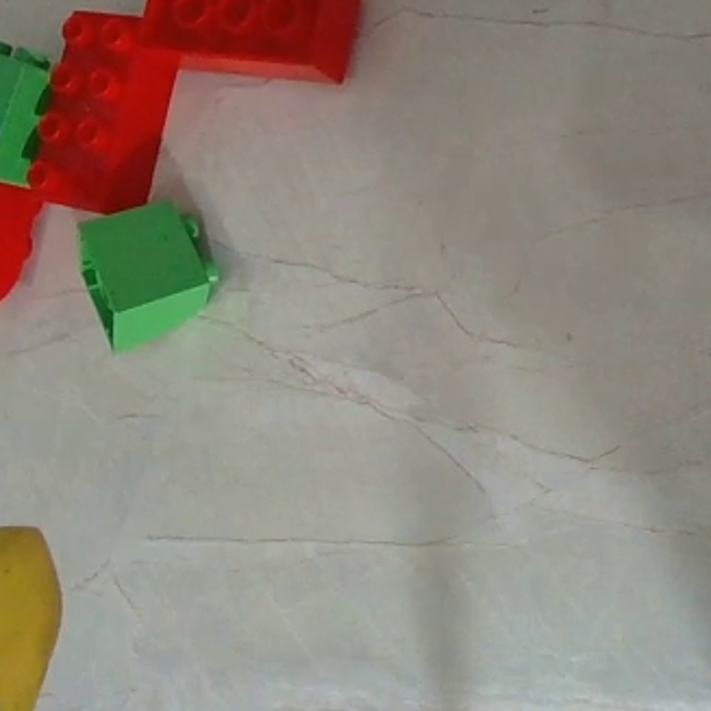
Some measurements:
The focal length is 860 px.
To bring the green lego at (144, 272) to the horizontal middle of the image, push it to the right.
In this photo, the way the green lego at (144, 272) must go, left or right, to reach the red lego at (253, 14) is right.
In this shot, the vertical image direction of the red lego at (253, 14) with respect to the green lego at (144, 272) is up.
